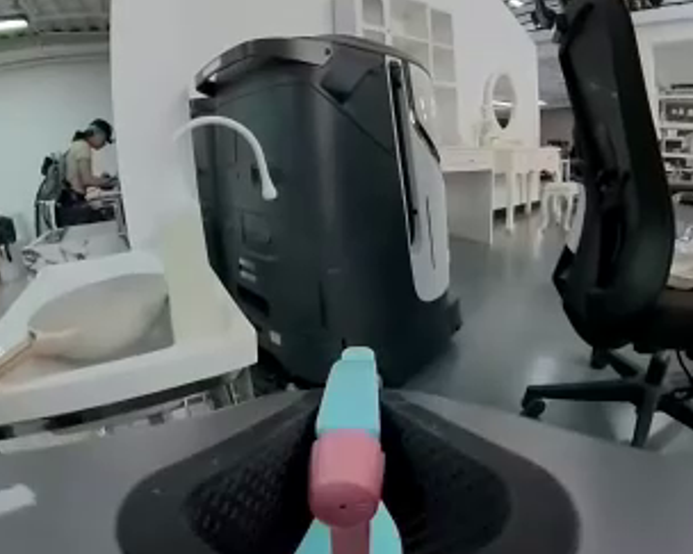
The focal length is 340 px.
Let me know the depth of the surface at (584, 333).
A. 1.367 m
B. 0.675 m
B
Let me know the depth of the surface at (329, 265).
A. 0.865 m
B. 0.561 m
A
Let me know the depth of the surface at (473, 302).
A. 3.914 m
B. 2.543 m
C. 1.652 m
C
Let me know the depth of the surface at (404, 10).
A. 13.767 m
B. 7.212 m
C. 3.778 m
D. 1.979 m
D
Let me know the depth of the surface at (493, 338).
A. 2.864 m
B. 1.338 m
B
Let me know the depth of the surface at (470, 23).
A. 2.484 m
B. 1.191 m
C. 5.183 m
A
